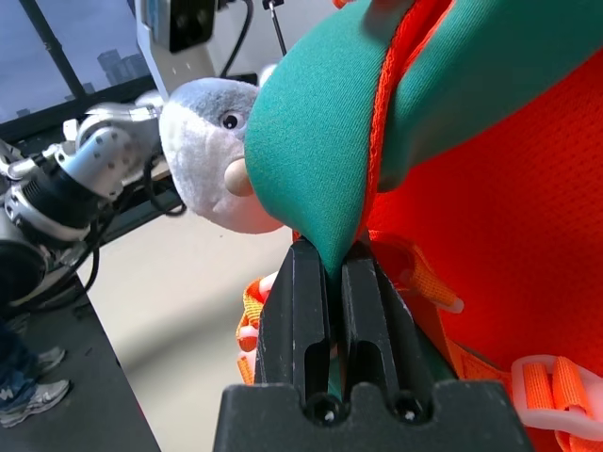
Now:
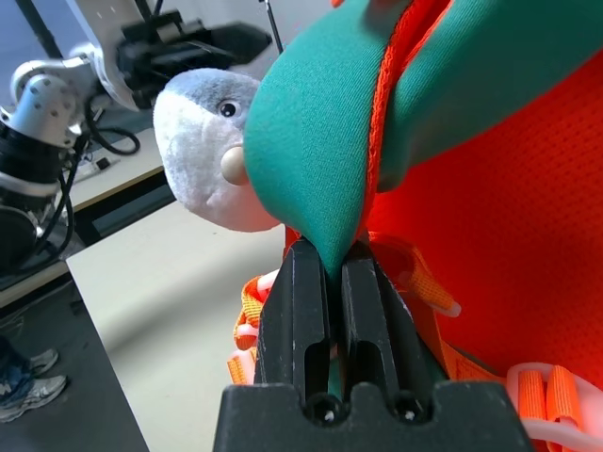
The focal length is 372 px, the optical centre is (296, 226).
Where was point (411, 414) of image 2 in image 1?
on the gripper
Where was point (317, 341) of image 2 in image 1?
on the gripper
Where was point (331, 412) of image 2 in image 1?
on the gripper
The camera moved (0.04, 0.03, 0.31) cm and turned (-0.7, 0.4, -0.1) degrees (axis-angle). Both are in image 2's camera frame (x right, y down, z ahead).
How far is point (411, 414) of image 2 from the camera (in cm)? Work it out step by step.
Same point in image 1: it moves with the camera, so can't triangulate
Depth ≈ 6.8 cm
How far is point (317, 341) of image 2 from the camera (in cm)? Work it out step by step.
Same point in image 1: it moves with the camera, so can't triangulate
Depth ≈ 8.2 cm
